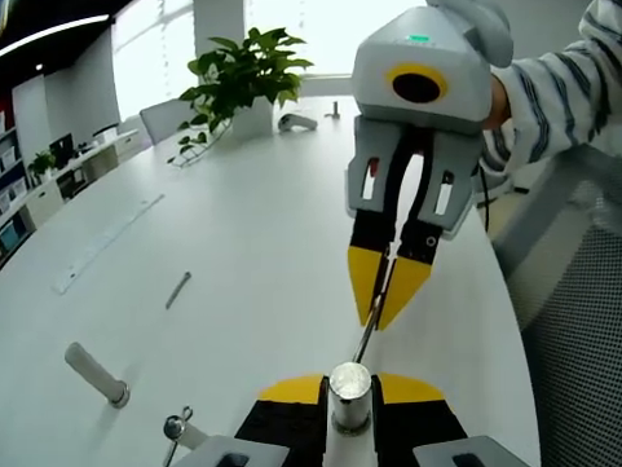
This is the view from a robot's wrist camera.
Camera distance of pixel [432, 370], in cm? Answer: 16.6 cm
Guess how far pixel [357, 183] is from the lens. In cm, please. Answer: 16.2 cm
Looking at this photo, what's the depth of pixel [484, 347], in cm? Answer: 17.2 cm
